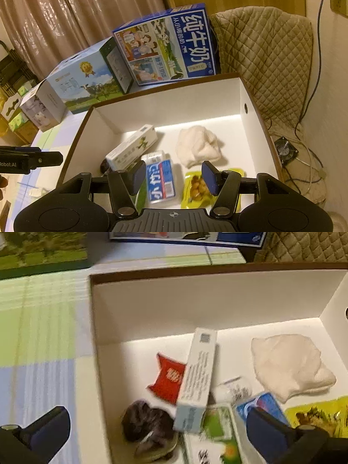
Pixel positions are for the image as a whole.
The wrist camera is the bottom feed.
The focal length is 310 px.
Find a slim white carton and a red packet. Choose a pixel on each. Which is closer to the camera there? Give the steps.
Slim white carton: pixel (196, 380), depth: about 28.7 cm
Red packet: pixel (167, 378), depth: about 33.3 cm
Depths: 28.7 < 33.3
Closer to the camera: slim white carton
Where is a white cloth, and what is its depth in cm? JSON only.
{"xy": [291, 368], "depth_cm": 34.6}
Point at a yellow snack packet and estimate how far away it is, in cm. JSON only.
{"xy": [329, 415], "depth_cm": 33.1}
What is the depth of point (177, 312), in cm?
36.0
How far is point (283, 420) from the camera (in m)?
0.308
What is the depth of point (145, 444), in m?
0.278
